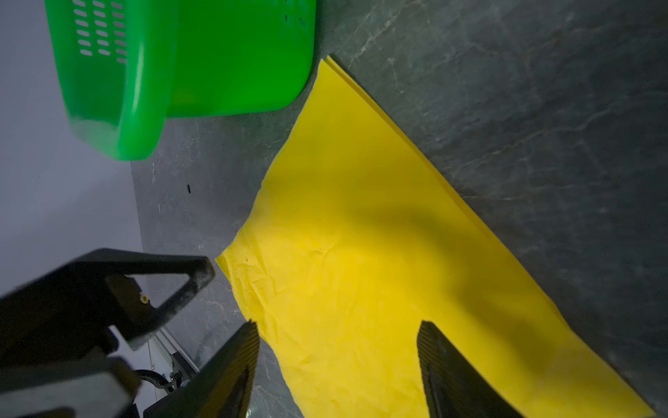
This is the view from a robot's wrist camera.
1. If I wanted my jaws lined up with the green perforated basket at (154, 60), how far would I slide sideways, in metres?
0.066 metres to the left
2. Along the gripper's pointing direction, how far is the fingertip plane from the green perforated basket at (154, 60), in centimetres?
3.7 centimetres
